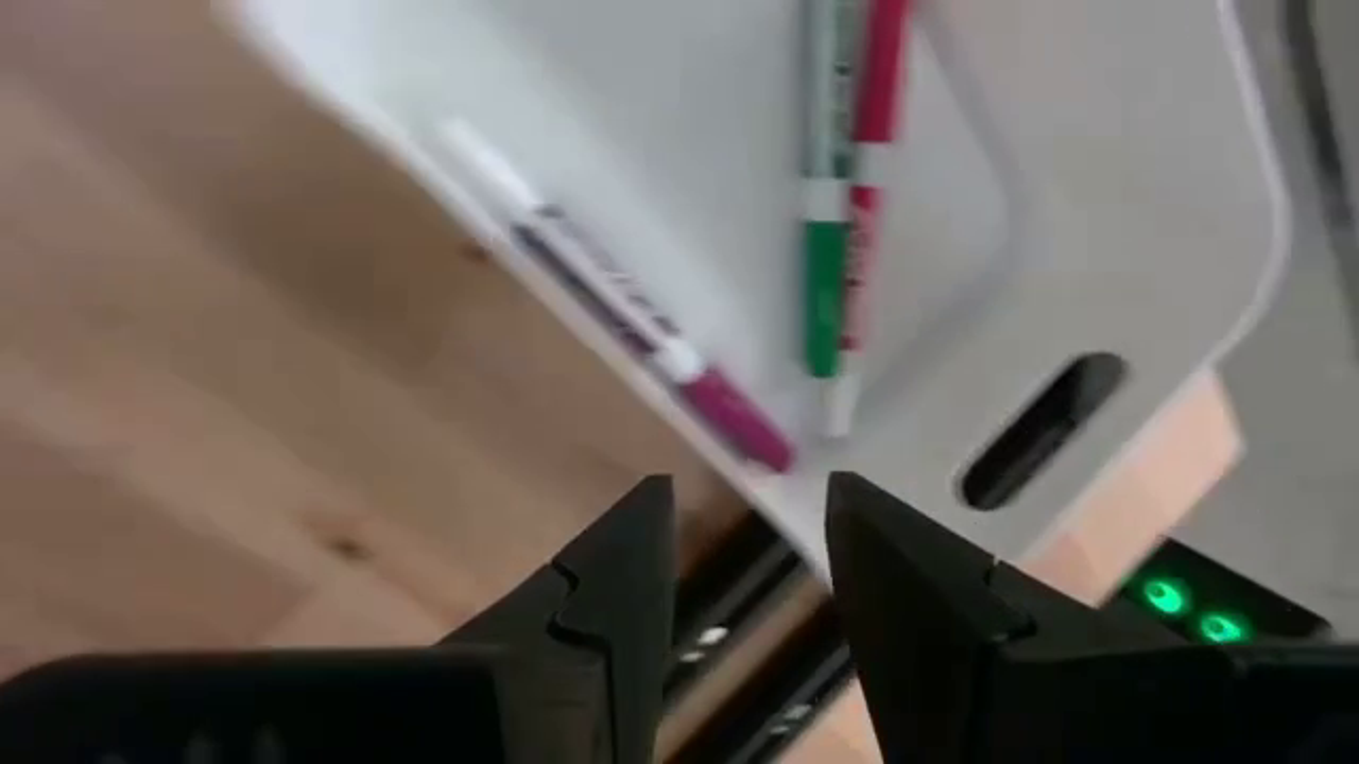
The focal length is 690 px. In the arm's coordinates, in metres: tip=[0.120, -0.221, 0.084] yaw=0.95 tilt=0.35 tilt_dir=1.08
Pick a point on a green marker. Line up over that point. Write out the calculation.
Green marker: pixel (822, 158)
Spot straight below the gripper: (610, 347)
Offset right in the picture ~ 0.059 m
Offset up in the picture ~ 0.052 m
Picture right, in the arm's axes = (cos(yaw), sin(yaw)) = (cos(0.95), sin(0.95)) = (0.582, 0.813)
Picture up, in the arm's axes = (-sin(yaw), cos(yaw)) = (-0.813, 0.582)
Move = offset right * picture right + offset up * picture up = 0.059 * (0.582, 0.813) + 0.052 * (-0.813, 0.582) = (-0.008, 0.078) m
Goal = tip + move = (0.120, -0.221) + (-0.008, 0.078) = (0.112, -0.143) m
Length of the move = sqrt((-0.008)**2 + 0.078**2) = 0.078 m
Already lined up (within 0.02 m)? 0.078 >= 0.02, so no
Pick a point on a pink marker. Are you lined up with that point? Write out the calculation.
Pink marker: pixel (606, 287)
Spot straight below the gripper: (610, 347)
Offset right in the picture ~ -0.002 m
Offset up in the picture ~ 0.018 m
Picture right, in the arm's axes = (cos(yaw), sin(yaw)) = (cos(0.95), sin(0.95)) = (0.582, 0.813)
Picture up, in the arm's axes = (-sin(yaw), cos(yaw)) = (-0.813, 0.582)
Move = offset right * picture right + offset up * picture up = -0.002 * (0.582, 0.813) + 0.018 * (-0.813, 0.582) = (-0.016, 0.009) m
Goal = tip + move = (0.120, -0.221) + (-0.016, 0.009) = (0.104, -0.212) m
Length of the move = sqrt((-0.016)**2 + 0.009**2) = 0.018 m
Lined up (within 0.02 m)? 0.018 < 0.02, so yes
